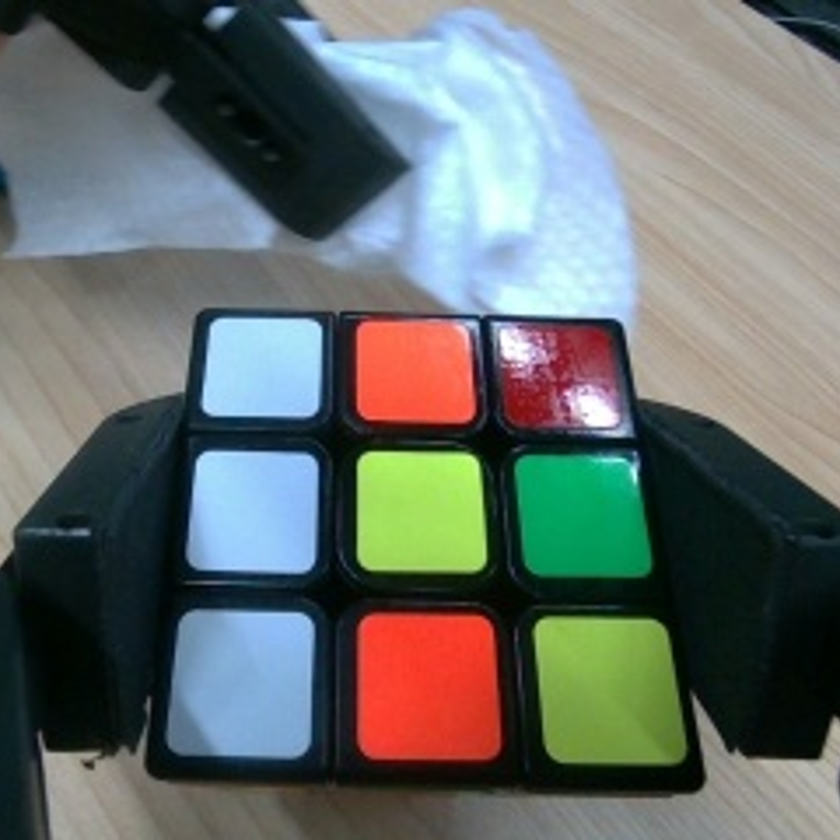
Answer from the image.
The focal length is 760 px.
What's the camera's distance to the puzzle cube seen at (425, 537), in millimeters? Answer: I'd say 86 mm.
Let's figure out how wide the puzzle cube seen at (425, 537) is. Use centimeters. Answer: My estimate is 5.4 cm.
